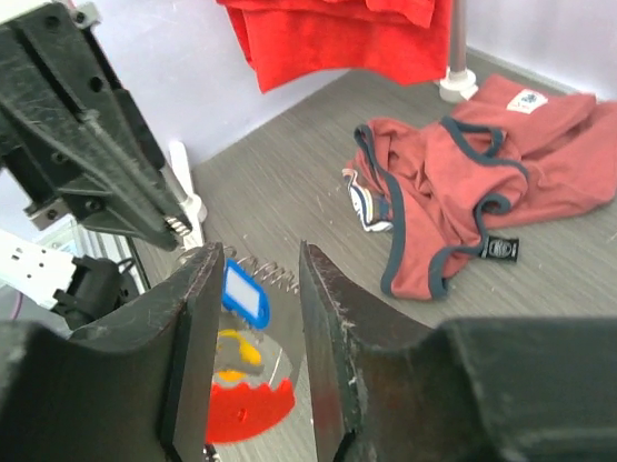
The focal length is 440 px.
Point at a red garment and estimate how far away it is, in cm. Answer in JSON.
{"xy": [520, 156], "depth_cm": 58.6}
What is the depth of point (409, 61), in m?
0.580
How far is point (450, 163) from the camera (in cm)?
58.5
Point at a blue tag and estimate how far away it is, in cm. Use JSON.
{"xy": [244, 295], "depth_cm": 18.9}
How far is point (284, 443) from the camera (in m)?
0.480
